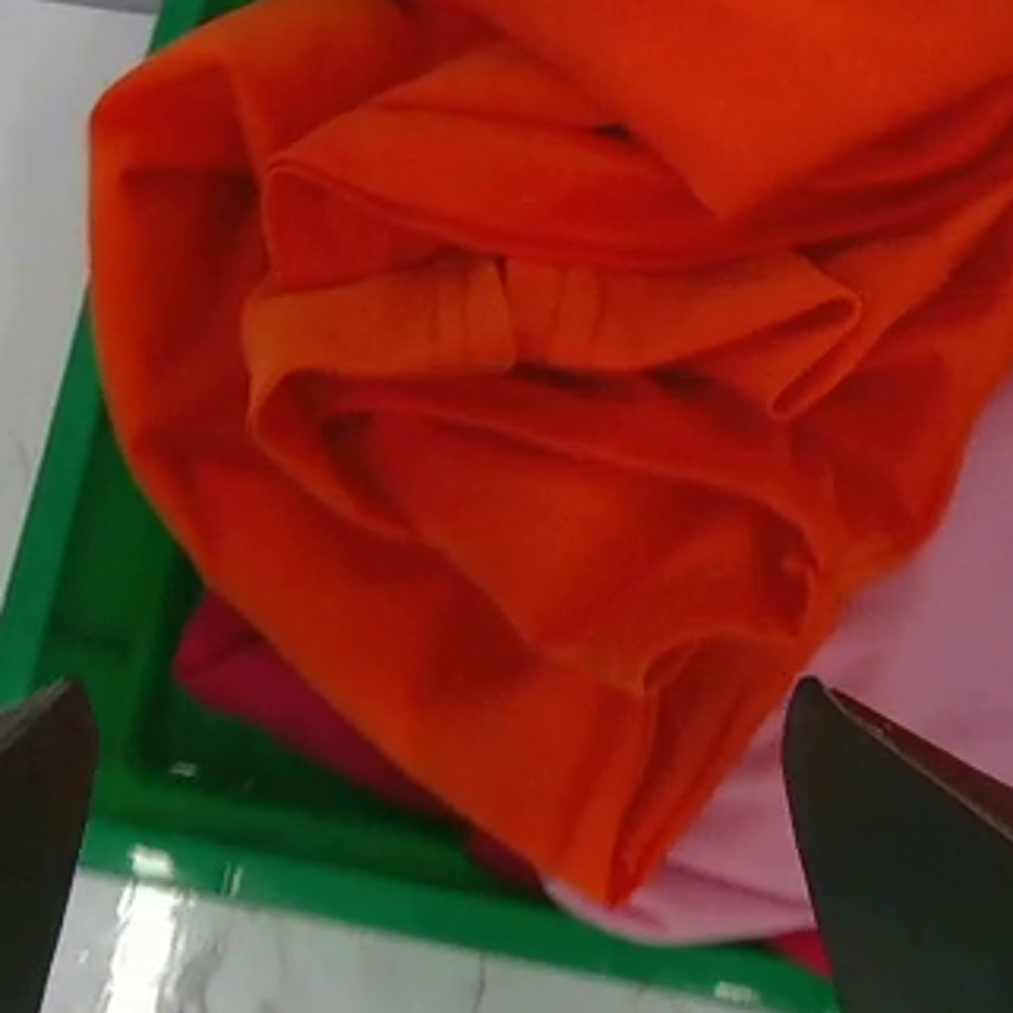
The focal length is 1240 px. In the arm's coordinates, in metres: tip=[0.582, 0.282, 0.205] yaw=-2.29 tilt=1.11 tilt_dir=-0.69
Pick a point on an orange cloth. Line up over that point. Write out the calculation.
Orange cloth: at (563, 301)
Spot straight below the gripper: (464, 773)
Gap right in the image ≈ 0.020 m
Gap up in the image ≈ 0.088 m
Image right, in the arm's axes = (cos(yaw), sin(yaw)) = (cos(-2.29), sin(-2.29)) = (-0.659, -0.752)
Image up, in the arm's axes = (-sin(yaw), cos(yaw)) = (0.752, -0.659)
Move = gap right × image right + gap up × image up = 0.020 × (-0.659, -0.752) + 0.088 × (0.752, -0.659) = (0.053, -0.073) m
Goal = tip + move = (0.582, 0.282) + (0.053, -0.073) = (0.635, 0.209) m
Distance to move = √(0.053² + (-0.073)²) = 0.090 m
Lined up to begin with (within 0.02 m)? 0.090 ≥ 0.02, so no
